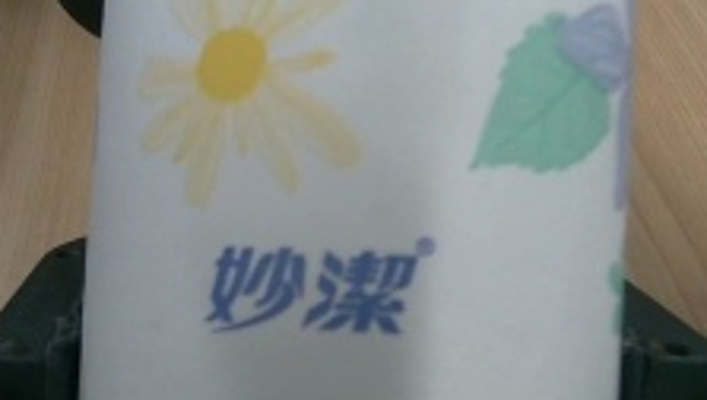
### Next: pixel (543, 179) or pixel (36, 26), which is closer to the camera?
pixel (543, 179)

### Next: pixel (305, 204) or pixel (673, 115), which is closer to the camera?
pixel (305, 204)

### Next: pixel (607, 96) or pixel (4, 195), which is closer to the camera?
pixel (607, 96)

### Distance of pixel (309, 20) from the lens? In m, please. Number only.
0.062

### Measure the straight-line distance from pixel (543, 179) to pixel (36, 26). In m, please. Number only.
0.245

